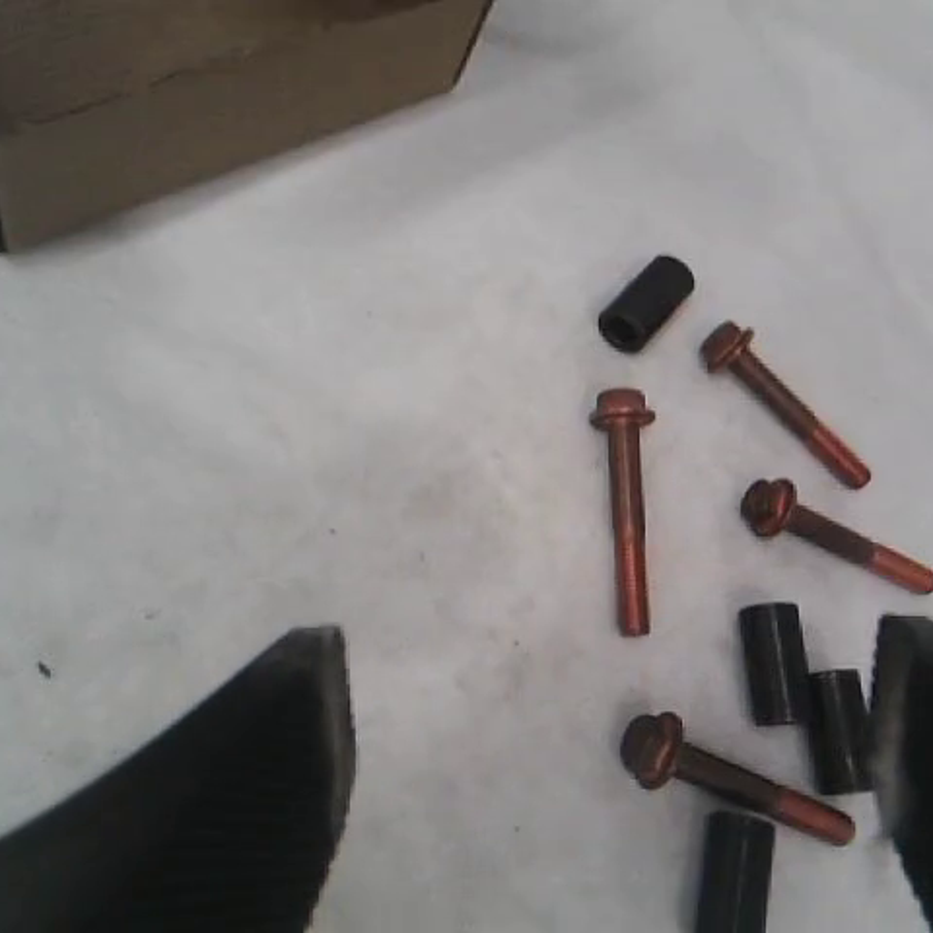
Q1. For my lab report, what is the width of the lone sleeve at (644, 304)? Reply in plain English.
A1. The lone sleeve at (644, 304) is roughly 0.018 m across.

